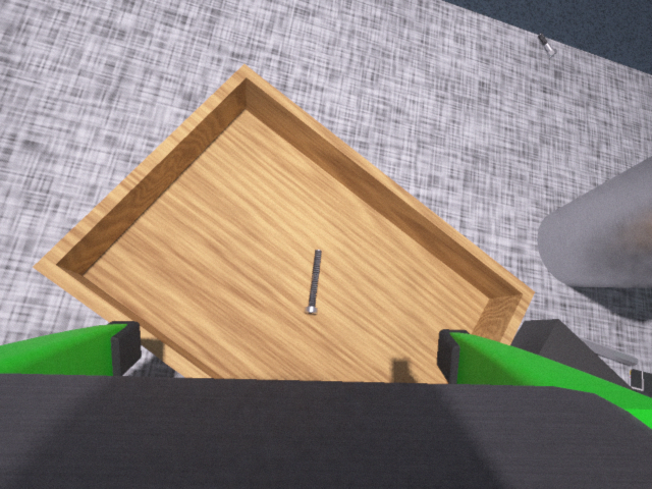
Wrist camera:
the surface at [145, 178] depth estimate (centimeters) = 18.9
line length the cup at [603, 233] to the bolt at [314, 283] (centimeters) = 17.4
the cup at [603, 233] depth from viewpoint (centimeters) = 22.1
range offset the surface at [488, 39] behind the bolt at [314, 283] (centimeters) = 9.3
the tray at [253, 246] distance to camera (centimeters) = 22.3
depth at the surface at [388, 181] (centimeters) = 22.0
the surface at [647, 279] depth (from camera) (centimeters) = 21.4
distant one of the surface at [605, 110], the surface at [83, 178] = surface at [605, 110]
